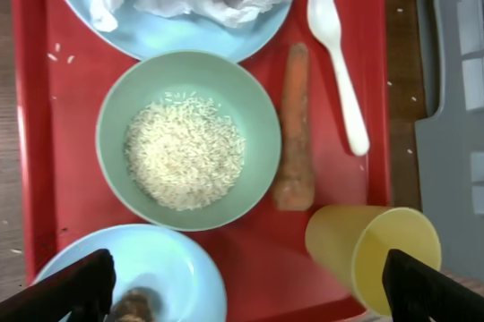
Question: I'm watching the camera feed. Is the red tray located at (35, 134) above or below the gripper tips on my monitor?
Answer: above

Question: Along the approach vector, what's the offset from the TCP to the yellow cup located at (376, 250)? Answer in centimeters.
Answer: 9.8 cm

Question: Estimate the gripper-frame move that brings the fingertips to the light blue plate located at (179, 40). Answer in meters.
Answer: left by 0.056 m, up by 0.057 m, forward by 0.178 m

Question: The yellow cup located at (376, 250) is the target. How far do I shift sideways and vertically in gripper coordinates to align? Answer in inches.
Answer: right by 3.8 in, down by 3.4 in

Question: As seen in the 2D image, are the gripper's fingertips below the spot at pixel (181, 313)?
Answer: no

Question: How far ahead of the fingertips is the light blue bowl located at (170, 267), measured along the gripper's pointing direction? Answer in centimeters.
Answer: 9.5 cm

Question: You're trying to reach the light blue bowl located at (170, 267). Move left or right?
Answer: left

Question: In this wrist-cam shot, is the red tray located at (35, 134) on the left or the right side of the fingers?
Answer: left

